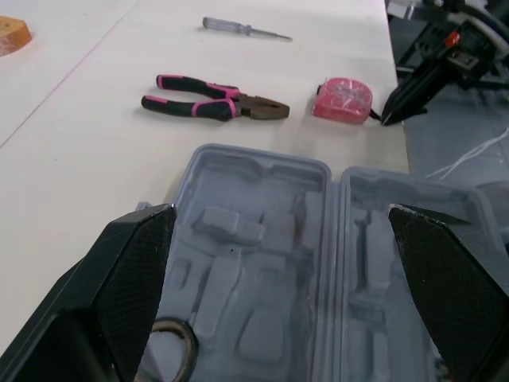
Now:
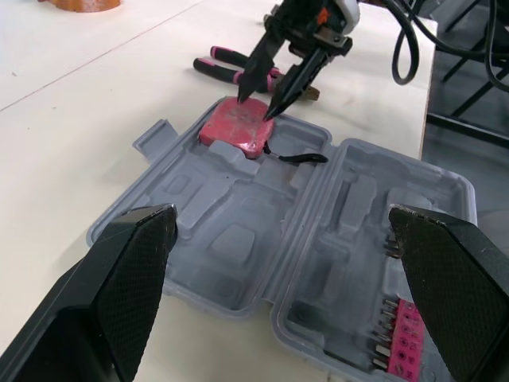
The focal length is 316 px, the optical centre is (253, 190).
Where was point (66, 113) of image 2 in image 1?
[15, 205]
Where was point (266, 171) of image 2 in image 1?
[271, 229]
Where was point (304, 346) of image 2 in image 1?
out of view
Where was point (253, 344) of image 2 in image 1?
out of view
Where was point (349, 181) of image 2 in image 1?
[361, 220]
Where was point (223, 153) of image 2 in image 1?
[220, 222]
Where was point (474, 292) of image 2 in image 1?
on the gripper
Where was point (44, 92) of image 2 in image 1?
out of view
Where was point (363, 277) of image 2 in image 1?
[407, 339]
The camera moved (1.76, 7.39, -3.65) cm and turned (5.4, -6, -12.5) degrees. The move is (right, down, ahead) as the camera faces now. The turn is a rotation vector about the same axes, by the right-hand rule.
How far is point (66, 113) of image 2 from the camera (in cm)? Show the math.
In image 1: (15, 205)
Lens distortion: small
Corrected for the turn = (15, 205) rotated by (-5.4, 6, 12.5) degrees = (62, 188)
Shift in y = 188 - 113 = 75 px
Pixels from centre = 188 - 190 = -2 px
Depth = (focal length * move down - pixels from centre * move ahead) / shift = (316 * 7.39 - (-2) * (-3.65)) / 75 = (2335.24 - 7.3) / 75 = 2327.94 / 75 = 31.0 cm
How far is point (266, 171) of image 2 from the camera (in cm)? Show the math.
In image 1: (271, 229)
Lens distortion: small
Corrected for the turn = (271, 229) rotated by (-5.4, 6, 12.5) degrees = (292, 267)
Shift in y = 267 - 171 = 96 px
Pixels from centre = 267 - 190 = 77 px
Depth = (focal length * move down - pixels from centre * move ahead) / shift = (316 * 7.39 - 77 * (-3.65)) / 96 = (2335.24 - (-281.05)) / 96 = 2616.29 / 96 = 27.3 cm
